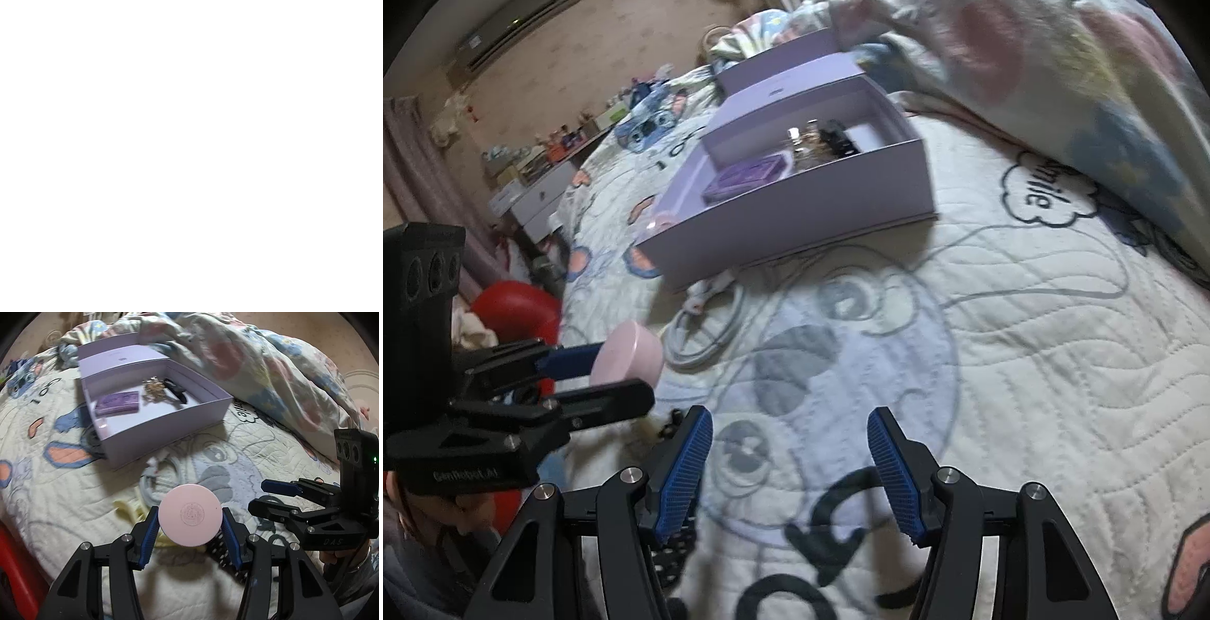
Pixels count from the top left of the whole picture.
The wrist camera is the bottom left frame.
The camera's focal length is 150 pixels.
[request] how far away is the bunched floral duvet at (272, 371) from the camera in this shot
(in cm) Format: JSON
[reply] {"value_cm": 27.7}
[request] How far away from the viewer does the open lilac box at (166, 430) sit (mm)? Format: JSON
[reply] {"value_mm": 190}
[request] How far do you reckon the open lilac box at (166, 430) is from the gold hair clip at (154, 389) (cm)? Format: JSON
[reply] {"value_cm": 12.9}
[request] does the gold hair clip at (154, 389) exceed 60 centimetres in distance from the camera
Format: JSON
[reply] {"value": false}
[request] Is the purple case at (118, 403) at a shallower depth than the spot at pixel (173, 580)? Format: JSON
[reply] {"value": false}
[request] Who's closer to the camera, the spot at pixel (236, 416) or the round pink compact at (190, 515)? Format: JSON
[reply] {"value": "round pink compact at (190, 515)"}
